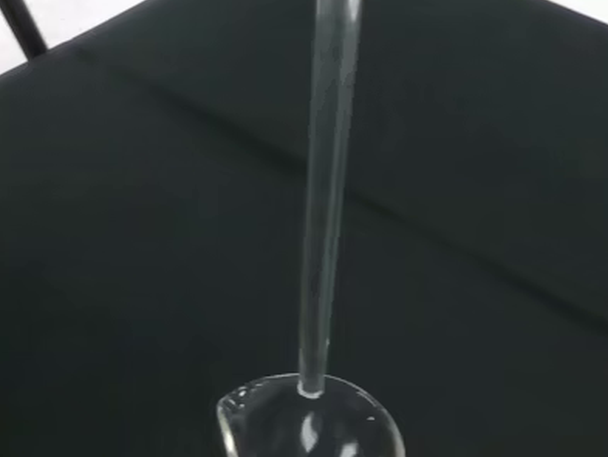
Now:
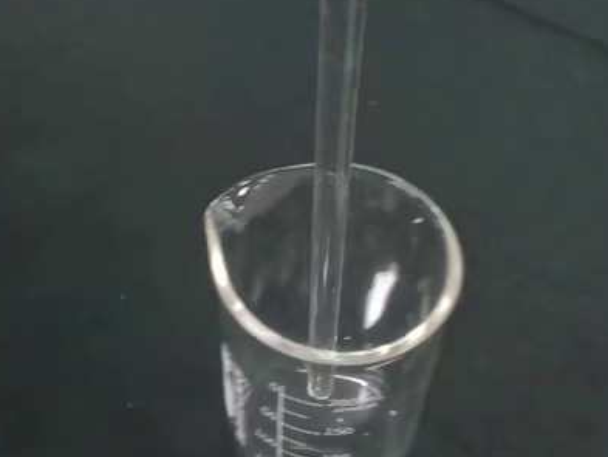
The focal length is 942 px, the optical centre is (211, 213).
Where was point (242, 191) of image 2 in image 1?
[241, 393]
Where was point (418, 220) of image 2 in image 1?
[371, 419]
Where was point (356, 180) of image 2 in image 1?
[328, 388]
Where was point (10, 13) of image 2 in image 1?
[14, 216]
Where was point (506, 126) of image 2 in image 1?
[419, 330]
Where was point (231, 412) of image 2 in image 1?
out of view
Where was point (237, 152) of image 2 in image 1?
[210, 345]
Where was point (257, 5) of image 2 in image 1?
[220, 219]
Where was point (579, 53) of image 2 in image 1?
[472, 273]
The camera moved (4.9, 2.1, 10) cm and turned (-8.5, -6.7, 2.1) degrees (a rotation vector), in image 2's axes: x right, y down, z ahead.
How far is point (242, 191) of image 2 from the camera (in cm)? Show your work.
Match in image 1: (241, 393)
Lens distortion: small
Without the rotation = (241, 393) rotated by (8.5, 6.7, -2.1) degrees = (355, 249)
Parallax in x = 355 - 242 = 113 px
Pixels from centre = 355 - 211 = 144 px
Depth = (focal length * move right - pixels from centre * move ahead) / parallax = (942 * 4.9 - 144 * 10) / 113 = (4615.8 - 1440) / 113 = 3175.8 / 113 = 28.1 cm
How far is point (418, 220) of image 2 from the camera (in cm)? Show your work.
Match in image 1: (371, 419)
Lens distortion: small
Without the rotation = (371, 419) rotated by (8.5, 6.7, -2.1) degrees = (488, 272)
Parallax in x = 488 - 418 = 70 px
Pixels from centre = 488 - 211 = 277 px
Depth = (focal length * move right - pixels from centre * move ahead) / parallax = (942 * 4.9 - 277 * 10) / 70 = (4615.8 - 2770) / 70 = 1845.8 / 70 = 26.4 cm
